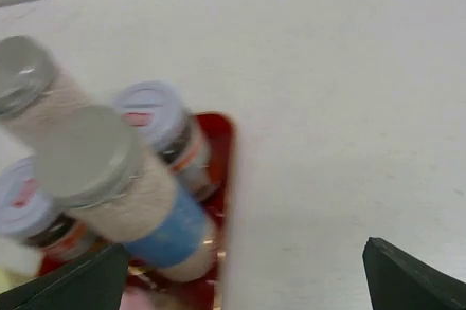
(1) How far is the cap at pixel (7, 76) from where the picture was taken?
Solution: 10.3 in
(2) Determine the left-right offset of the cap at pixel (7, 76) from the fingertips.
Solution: Left: 6.0 in
